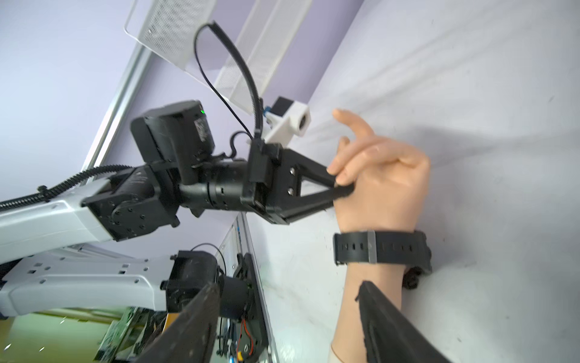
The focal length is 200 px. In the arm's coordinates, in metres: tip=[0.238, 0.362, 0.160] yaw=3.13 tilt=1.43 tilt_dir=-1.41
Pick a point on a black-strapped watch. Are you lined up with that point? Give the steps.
Black-strapped watch: pixel (371, 246)
Spot straight below the gripper: (435, 351)
Gap right in the picture: about 0.011 m (as if seen from straight overhead; perspective puts the point's pixel left of the landing spot)
Gap up in the picture: about 0.049 m
Picture right, in the arm's axes = (cos(yaw), sin(yaw)) = (cos(3.13), sin(3.13)) = (-1.000, 0.012)
Picture up, in the arm's axes = (-sin(yaw), cos(yaw)) = (-0.012, -1.000)
Move = gap right * picture right + gap up * picture up = 0.011 * (-1.000, 0.012) + 0.049 * (-0.012, -1.000) = (-0.012, -0.049) m
Goal = tip + move = (0.238, 0.362) + (-0.012, -0.049) = (0.226, 0.313) m
Distance to move = sqrt((-0.012)^2 + (-0.049)^2) = 0.050 m
Lined up (within 0.02 m)? 0.050 >= 0.02, so no
